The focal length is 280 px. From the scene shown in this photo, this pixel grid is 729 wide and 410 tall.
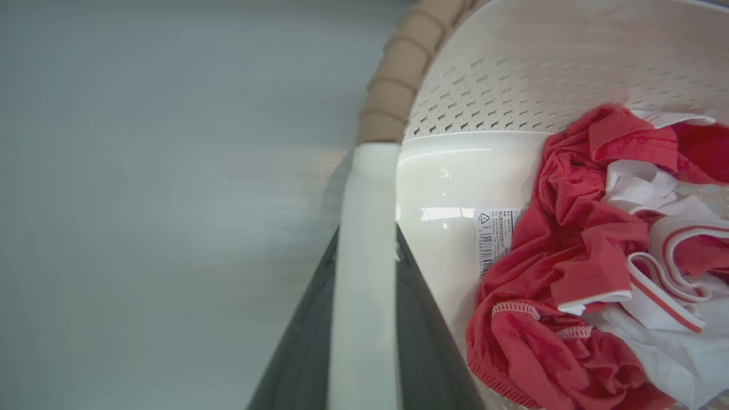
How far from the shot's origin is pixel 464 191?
0.21 meters

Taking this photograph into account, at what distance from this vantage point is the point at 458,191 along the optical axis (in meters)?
0.21

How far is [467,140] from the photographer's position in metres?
0.20

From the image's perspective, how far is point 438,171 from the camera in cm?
20.5

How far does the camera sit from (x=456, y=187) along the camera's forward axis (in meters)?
0.21

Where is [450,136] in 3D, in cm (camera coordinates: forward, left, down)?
(19.9, -6.1, -5.8)

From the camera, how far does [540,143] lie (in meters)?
0.21

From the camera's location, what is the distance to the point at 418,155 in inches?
7.85

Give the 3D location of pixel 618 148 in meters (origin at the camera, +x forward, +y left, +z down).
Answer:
(0.176, -0.166, -0.045)

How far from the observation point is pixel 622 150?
6.88 inches

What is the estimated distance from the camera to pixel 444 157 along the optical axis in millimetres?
206
